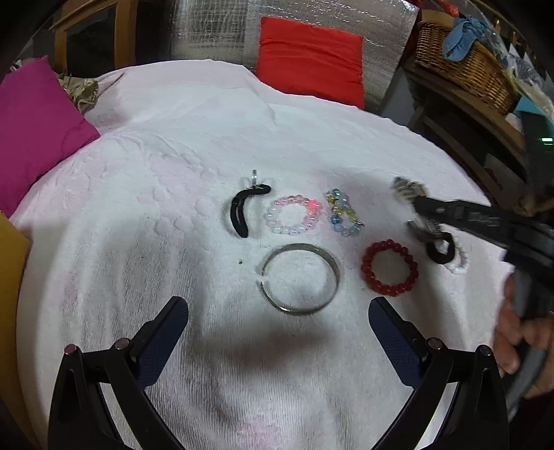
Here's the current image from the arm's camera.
What's the depth to the point at (407, 394)?
=> 4.3 inches.
How far is the point at (351, 134) from the point at (305, 122)?
=> 3.4 inches.
Depth reading at the point at (305, 122)?
=> 13.4 inches.
Give the depth of the point at (351, 134) relative to the camera.
=> 13.4 inches.
Depth of the point at (321, 144) from the viewer?
=> 11.4 inches.
Does the point at (153, 94) appear deeper in the image than the point at (274, 392)? (Y/N)
=> Y.
Next, the distance between the point at (407, 394) and the point at (274, 392).
=> 4.2 inches.
